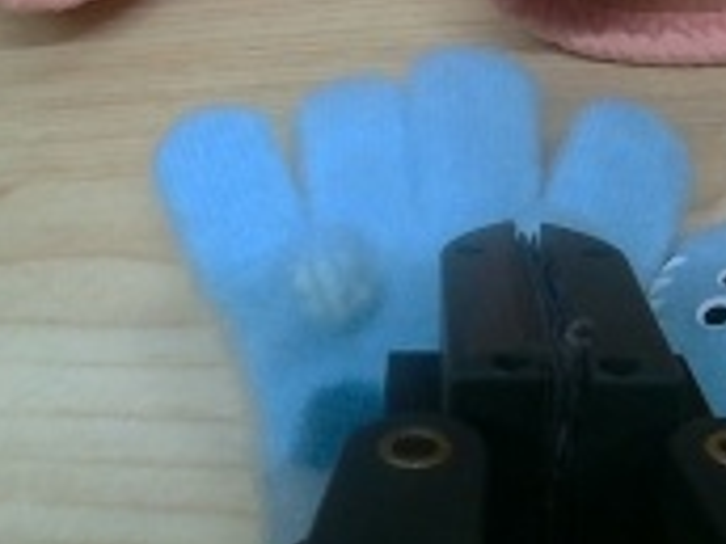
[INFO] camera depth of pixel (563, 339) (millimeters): 82
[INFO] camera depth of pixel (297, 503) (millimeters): 113
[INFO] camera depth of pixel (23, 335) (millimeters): 156
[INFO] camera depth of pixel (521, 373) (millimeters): 78
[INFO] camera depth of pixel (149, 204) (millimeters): 166
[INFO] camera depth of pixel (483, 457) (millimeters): 71
